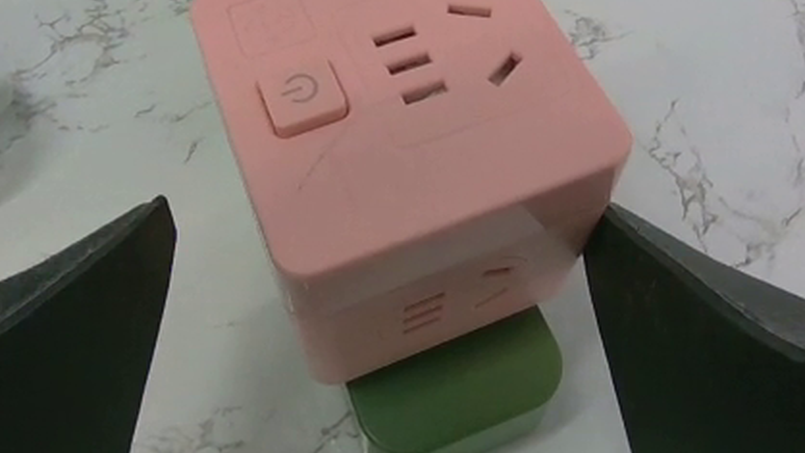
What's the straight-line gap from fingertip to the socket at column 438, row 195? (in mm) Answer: 39 millimetres
